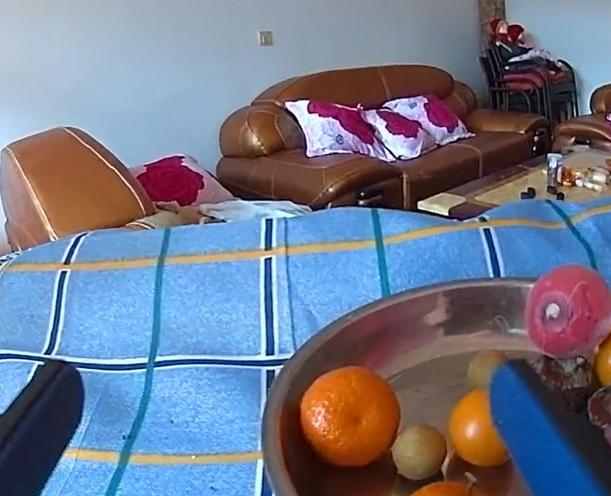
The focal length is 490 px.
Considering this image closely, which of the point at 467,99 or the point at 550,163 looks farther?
the point at 467,99

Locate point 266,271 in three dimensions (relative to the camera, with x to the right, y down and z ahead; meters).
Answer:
(-0.027, 0.017, 0.336)

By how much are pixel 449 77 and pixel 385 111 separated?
117.4cm

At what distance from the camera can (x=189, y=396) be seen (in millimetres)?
278

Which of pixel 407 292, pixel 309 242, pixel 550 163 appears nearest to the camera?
pixel 407 292

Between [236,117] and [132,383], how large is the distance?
8.138ft

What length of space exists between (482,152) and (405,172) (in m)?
0.714

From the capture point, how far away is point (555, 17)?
3557 millimetres

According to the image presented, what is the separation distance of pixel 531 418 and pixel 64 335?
1.041 feet

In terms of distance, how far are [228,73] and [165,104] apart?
43.2cm

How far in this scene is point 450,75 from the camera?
150.73 inches

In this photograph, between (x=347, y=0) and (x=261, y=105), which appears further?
(x=347, y=0)

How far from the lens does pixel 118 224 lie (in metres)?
1.130

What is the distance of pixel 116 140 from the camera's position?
2348 mm

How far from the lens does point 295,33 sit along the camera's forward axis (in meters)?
2.861

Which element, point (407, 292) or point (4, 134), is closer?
point (407, 292)

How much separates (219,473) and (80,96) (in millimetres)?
2393

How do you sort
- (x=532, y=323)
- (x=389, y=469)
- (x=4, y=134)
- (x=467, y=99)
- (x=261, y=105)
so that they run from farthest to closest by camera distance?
(x=467, y=99) → (x=261, y=105) → (x=4, y=134) → (x=532, y=323) → (x=389, y=469)

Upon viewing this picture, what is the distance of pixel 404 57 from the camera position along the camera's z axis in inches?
136.55

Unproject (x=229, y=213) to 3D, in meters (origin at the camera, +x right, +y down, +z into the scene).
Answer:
(-0.244, -0.109, 1.555)

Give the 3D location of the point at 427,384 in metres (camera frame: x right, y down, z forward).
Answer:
(0.071, 0.080, 0.271)

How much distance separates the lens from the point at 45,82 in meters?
2.045

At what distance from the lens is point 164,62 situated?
2.410 meters
